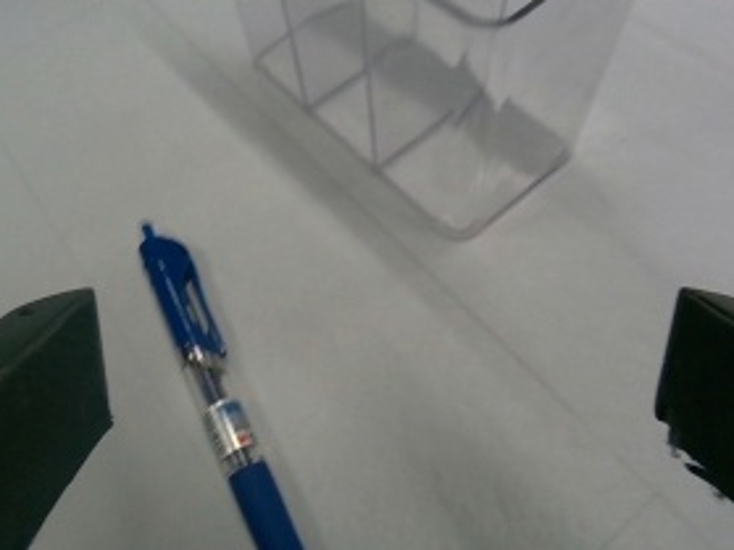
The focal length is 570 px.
| pen pixel | (222, 422) |
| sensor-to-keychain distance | Not found |
